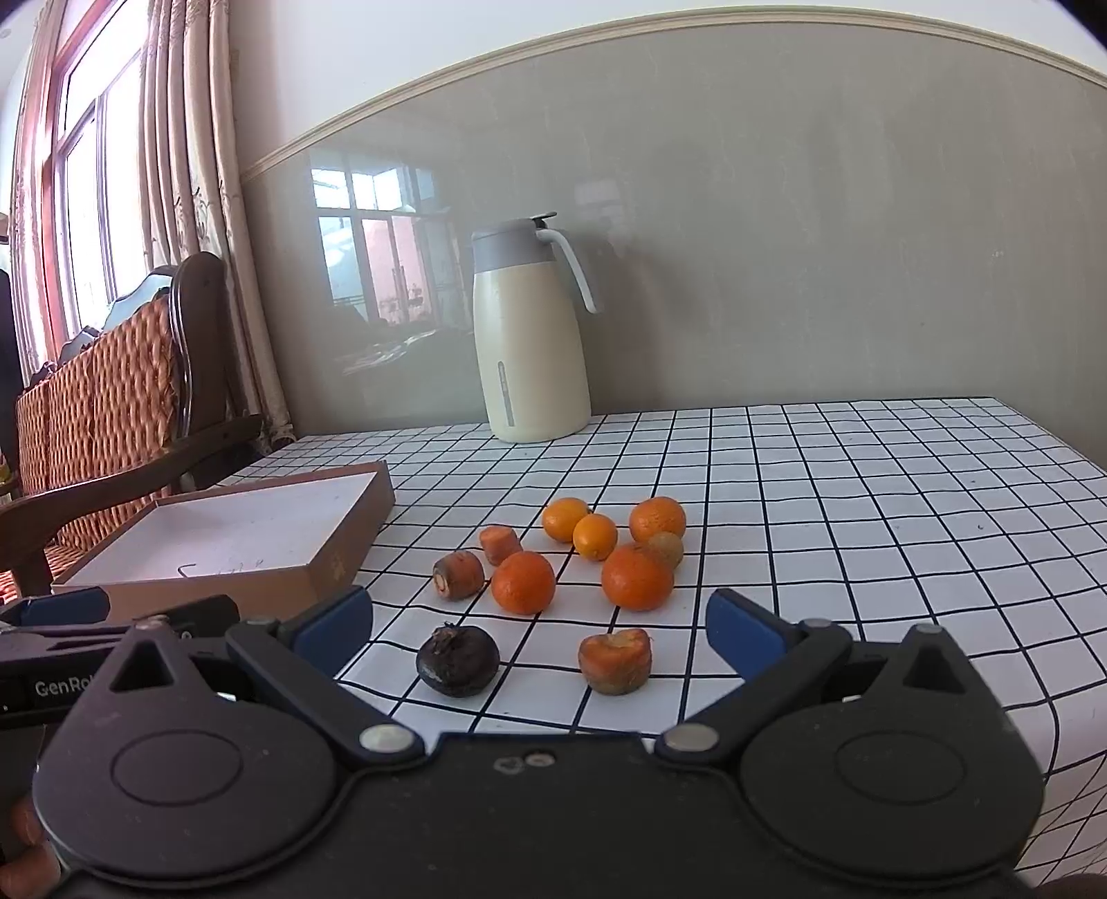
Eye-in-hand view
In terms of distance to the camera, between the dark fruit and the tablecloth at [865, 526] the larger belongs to the tablecloth.
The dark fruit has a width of 0.04 meters.
